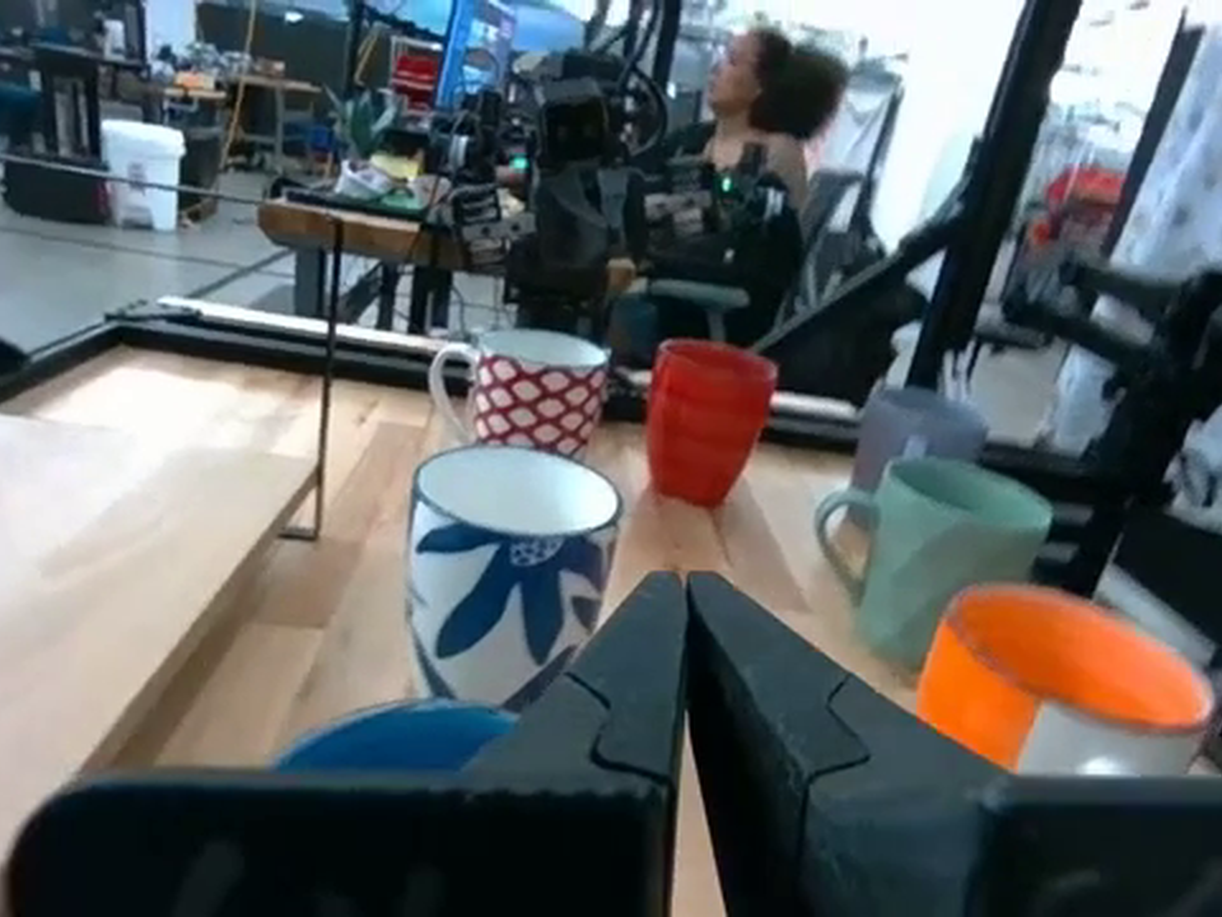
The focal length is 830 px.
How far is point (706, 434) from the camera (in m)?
0.59
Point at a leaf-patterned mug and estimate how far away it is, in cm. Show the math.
Pixel: (518, 510)
Opposite edges: (408, 560), (602, 592)
Span in pixels = sqrt((602 - 408)^2 + (592 - 560)^2) = 197 px
True span ≈ 7.5 cm
Distance from the camera = focal length * true span / span in pixels = 830 * 7.5 / 197 = 31.6 cm
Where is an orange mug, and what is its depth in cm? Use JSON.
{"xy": [1111, 686], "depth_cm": 31.0}
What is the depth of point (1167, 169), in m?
2.34
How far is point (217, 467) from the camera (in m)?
0.43
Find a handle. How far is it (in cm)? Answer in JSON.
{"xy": [444, 406], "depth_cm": 62.6}
